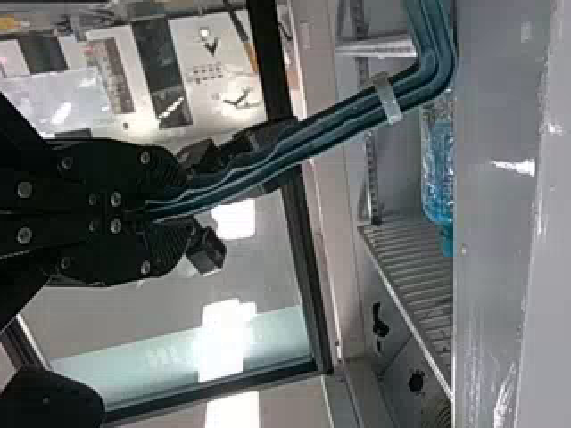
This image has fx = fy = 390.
**the depth at the spot at pixel (336, 220)? No need to be exact.**
Depth: 81 cm.

**For this image, is the camera closer to the spot at pixel (545, 172) or not, when compared with the spot at pixel (548, 391)? Reply YES or NO.**
YES

**Please compute the straight-line distance between the spot at pixel (468, 166) and the spot at pixel (548, 391). No need to be exact.**
Estimated: 10 cm.

**So how far is the spot at pixel (336, 220) from the spot at pixel (165, 378)? No need to be exact.**
My estimate is 62 cm.

**Between the spot at pixel (545, 172) and the spot at pixel (289, 389), what's the distance? No need to be exact.**
Just about 103 cm.

**Pick the farther one: the spot at pixel (165, 378) or the spot at pixel (468, 166).**
The spot at pixel (165, 378) lies farther out.

**For the spot at pixel (289, 389) and the spot at pixel (496, 31), which is farther from the camera?**
The farther one is the spot at pixel (289, 389).

